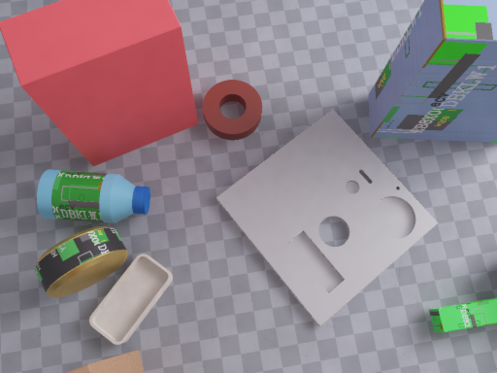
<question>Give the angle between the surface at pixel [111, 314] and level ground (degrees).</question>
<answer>0°.</answer>
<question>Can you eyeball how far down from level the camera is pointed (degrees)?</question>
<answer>74°.</answer>
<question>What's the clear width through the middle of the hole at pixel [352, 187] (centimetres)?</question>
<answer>1.6 centimeters.</answer>
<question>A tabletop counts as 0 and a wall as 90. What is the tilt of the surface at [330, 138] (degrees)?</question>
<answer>0°.</answer>
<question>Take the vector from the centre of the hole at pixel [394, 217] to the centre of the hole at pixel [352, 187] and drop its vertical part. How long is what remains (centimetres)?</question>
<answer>5.7 centimeters.</answer>
